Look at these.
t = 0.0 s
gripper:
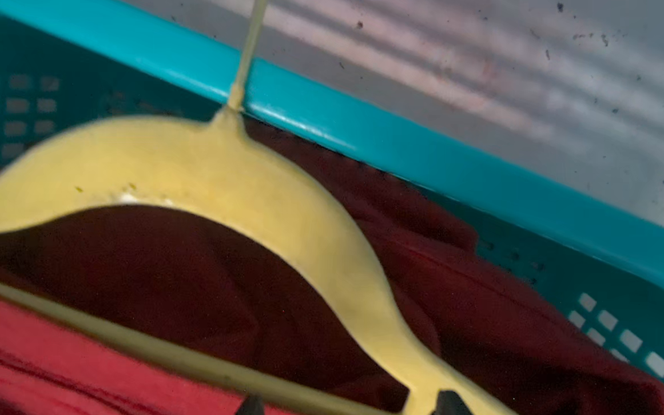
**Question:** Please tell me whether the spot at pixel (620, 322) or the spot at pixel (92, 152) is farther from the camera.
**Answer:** the spot at pixel (620, 322)

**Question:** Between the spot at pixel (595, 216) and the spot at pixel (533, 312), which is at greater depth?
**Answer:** the spot at pixel (533, 312)

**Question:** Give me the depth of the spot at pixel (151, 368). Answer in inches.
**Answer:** 4.4 in

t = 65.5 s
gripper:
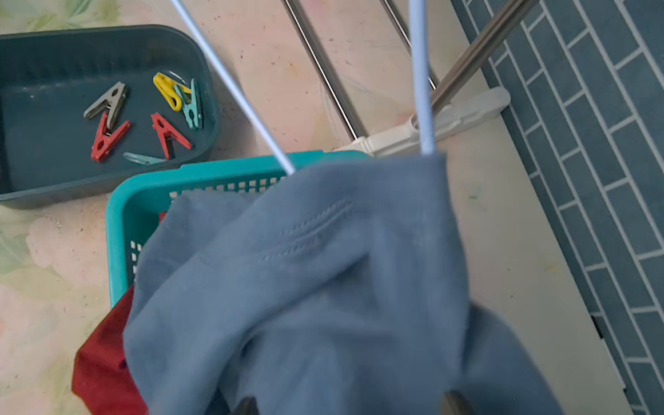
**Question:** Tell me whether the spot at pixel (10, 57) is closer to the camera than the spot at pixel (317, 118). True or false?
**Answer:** true

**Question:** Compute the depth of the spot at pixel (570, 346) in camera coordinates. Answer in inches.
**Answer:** 21.4 in

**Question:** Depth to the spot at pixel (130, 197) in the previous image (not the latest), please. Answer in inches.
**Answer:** 4.0 in

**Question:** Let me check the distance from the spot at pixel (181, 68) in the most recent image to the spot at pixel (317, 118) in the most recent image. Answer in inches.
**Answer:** 7.2 in

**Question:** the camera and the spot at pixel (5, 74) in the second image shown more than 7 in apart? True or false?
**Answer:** true

